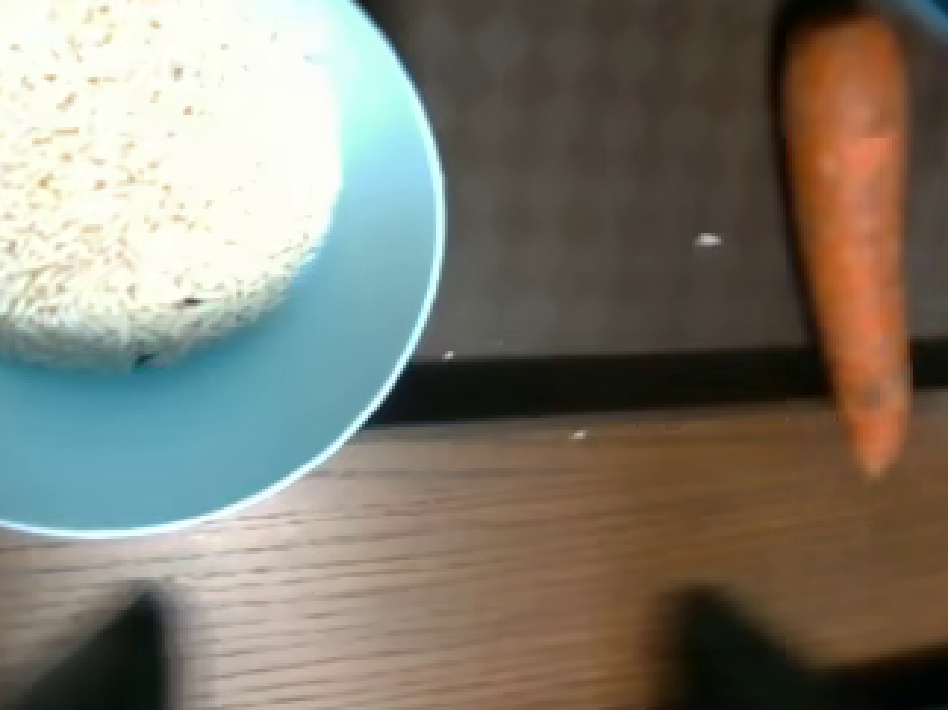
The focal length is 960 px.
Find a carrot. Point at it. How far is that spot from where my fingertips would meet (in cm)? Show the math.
Where the fingertips would meet: at (406, 632), depth ≈ 9.5 cm
Carrot: at (843, 75), depth ≈ 22.7 cm
Forward = object depth − fingertip depth = 22.7 − 9.5 = 13.2 cm
Right of the fingertips ≈ 10.3 cm
Down from the fingertips ≈ -8.6 cm
Straight-line distance = √(forward² + right² + down²) = √(13.2² + 10.3² + (-8.6)²) = 18.8 cm
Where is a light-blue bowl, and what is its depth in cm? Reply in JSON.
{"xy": [45, 452], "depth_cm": 19.4}
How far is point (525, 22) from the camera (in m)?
0.22
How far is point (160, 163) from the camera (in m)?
0.20
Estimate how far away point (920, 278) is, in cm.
28.9
